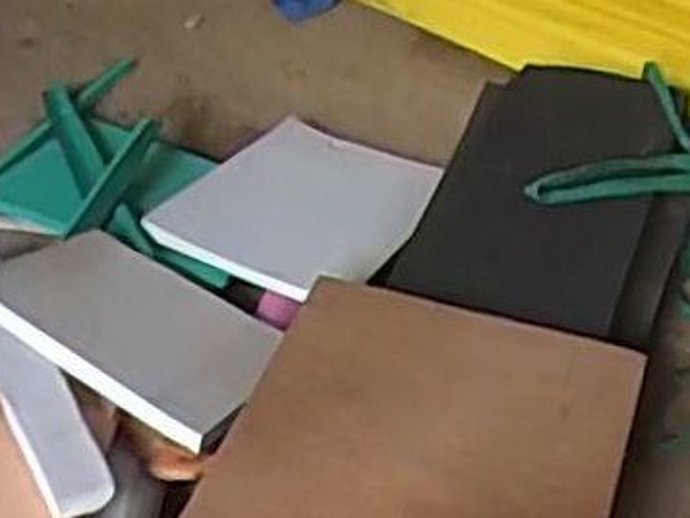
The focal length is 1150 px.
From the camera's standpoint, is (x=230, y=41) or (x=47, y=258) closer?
(x=47, y=258)

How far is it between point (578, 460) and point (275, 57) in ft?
1.927

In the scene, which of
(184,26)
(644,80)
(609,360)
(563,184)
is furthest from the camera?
(184,26)

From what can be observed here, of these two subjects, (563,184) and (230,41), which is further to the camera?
(230,41)

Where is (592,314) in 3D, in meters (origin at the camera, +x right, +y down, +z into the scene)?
(0.206, 0.046, 0.949)

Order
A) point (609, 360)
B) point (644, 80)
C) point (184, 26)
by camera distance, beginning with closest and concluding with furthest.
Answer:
point (609, 360)
point (644, 80)
point (184, 26)

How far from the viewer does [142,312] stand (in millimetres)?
775

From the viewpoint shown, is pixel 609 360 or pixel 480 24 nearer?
pixel 609 360

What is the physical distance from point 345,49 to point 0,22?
1.131 feet

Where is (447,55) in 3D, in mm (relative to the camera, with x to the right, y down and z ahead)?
(104, -207, 1170)

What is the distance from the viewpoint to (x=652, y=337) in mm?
858

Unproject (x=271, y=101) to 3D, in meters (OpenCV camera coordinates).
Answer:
(-0.067, -0.144, 1.066)

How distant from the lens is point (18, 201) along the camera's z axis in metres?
0.911

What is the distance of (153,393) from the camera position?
2.327ft

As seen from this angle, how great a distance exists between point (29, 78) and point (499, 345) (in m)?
0.559

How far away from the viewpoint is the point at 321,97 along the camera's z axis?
42.94 inches

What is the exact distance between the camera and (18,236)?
915 millimetres

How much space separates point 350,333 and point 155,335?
5.01 inches

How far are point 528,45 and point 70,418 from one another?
1.939ft

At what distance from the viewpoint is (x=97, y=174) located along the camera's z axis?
935mm

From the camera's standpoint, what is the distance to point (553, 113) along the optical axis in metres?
1.012

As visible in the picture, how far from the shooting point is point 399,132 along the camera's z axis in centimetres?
109.9

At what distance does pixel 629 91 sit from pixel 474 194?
0.188m
